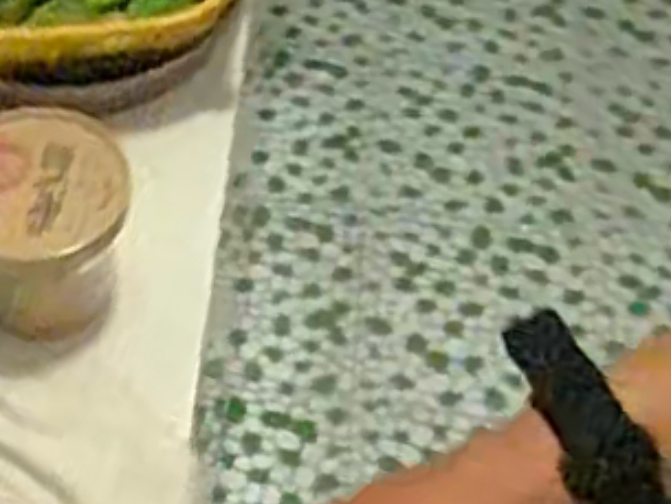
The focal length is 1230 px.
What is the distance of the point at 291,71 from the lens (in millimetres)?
2016

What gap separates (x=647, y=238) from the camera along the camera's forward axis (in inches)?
74.23

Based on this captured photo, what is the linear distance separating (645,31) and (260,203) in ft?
2.55

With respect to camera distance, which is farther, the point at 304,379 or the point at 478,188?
the point at 478,188

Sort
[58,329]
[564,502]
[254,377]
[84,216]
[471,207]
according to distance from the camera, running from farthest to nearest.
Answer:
[471,207], [254,377], [58,329], [84,216], [564,502]

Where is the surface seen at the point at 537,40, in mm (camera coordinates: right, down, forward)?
(335, -356, 2134)

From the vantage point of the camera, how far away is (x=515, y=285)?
1.82m

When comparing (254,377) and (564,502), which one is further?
(254,377)

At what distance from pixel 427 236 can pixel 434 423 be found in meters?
0.32

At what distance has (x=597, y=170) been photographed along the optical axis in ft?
6.46

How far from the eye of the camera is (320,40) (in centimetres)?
207.7

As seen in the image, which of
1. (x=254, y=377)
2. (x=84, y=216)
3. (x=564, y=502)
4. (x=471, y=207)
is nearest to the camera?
(x=564, y=502)

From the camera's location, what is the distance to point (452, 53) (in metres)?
2.09

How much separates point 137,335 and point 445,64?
145.3cm

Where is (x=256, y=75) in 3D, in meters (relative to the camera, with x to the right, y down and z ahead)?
(-0.128, -0.285, 1.997)

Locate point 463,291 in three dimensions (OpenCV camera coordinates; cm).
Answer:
(17.6, 5.5, 179.3)

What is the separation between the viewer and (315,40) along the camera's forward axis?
2071mm

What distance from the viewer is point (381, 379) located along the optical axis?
1.70m

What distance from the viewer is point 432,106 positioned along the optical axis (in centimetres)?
201.0

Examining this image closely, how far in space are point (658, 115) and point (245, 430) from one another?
0.88 metres

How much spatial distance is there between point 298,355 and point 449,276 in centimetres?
25.9

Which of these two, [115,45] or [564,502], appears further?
[115,45]

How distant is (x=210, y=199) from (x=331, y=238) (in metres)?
1.07
